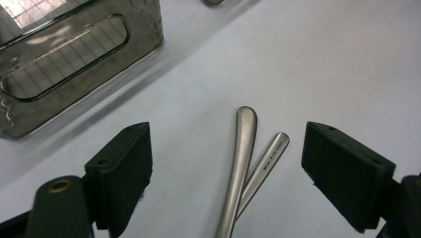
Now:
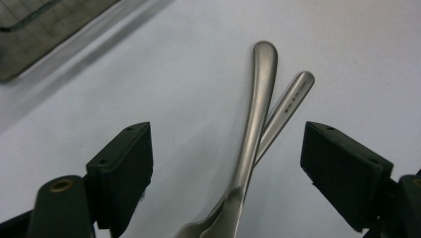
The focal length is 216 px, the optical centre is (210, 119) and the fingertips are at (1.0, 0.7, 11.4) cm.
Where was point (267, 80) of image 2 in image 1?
[248, 141]
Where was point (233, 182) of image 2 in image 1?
[218, 230]
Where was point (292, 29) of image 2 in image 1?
[269, 96]
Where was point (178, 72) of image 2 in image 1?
[171, 132]
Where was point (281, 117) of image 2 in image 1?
[260, 174]
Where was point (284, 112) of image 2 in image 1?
[263, 169]
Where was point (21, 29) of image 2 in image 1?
[41, 98]
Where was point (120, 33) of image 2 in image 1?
[123, 96]
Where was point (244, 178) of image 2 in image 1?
[227, 231]
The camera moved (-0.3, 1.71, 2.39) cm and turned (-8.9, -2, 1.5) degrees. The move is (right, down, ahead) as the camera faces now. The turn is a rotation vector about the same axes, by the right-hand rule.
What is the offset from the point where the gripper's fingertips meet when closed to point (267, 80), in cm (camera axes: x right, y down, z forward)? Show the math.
In image 1: (248, 141)
Lens distortion: small
Corrected for the turn = (248, 141) rotated by (8.9, 2, -1.5) degrees = (256, 106)
Parallax in y = 106 - 80 = 26 px
Pixels from centre = 106 - 119 = -13 px
Depth = (focal length * move down - pixels from centre * move ahead) / parallax = (216 * 1.71 - (-13) * 2.39) / 26 = (369.36 - (-31.07)) / 26 = 400.43 / 26 = 15.4 cm
Right of the camera = (x - centre x) * depth / focal length = (267 - 210) * 15.4 / 216 = 4.1 cm
Down from the camera = (y - centre y) * depth / focal length = (80 - 119) * 15.4 / 216 = -2.8 cm
From the fingertips = (right, down, depth) - fingertips = (4.1, -2.8, 15.4) - (1.0, 0.7, 11.4) = (3.1, -3.5, 4.0) cm
Between the fingers? no
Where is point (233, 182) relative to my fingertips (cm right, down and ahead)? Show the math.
In image 1: (218, 230)
Lens distortion: small, but the point shifts too little to triangulate reliably
Estimated depth: about 14.5 cm
Right of the camera = (x - centre x) * depth / focal length = (233 - 210) * 14.5 / 216 = 1.5 cm
Down from the camera = (y - centre y) * depth / focal length = (182 - 119) * 14.5 / 216 = 4.2 cm
From the fingertips = (right, down, depth) - fingertips = (1.5, 4.2, 14.5) - (1.0, 0.7, 11.4) = (0.5, 3.5, 3.1) cm
Between the fingers? no
